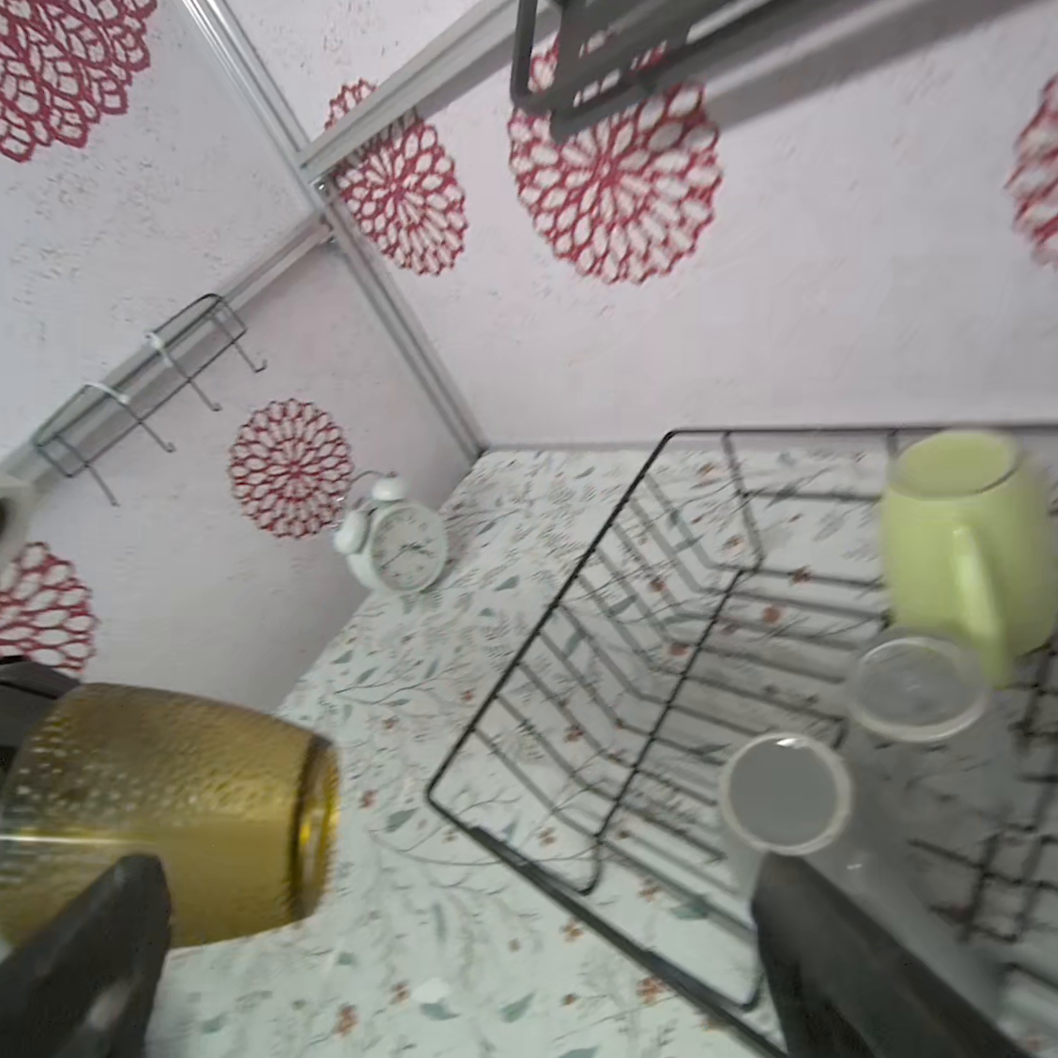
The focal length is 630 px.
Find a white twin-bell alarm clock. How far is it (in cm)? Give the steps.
Position in the image: (392, 534)
Edges: (356, 505), (433, 582)
Apparent size = sqrt((433 - 356)^2 + (582 - 505)^2) = 109 px
Real size: about 12.6 cm
Depth = focal length * real size / apparent size = 630 * 12.6 / 109 = 72.8 cm
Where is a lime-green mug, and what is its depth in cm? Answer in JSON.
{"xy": [974, 574], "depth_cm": 31.6}
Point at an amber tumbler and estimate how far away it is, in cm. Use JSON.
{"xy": [192, 780], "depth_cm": 17.2}
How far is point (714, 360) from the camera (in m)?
0.640
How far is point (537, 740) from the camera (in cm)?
53.0
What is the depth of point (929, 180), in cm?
43.6
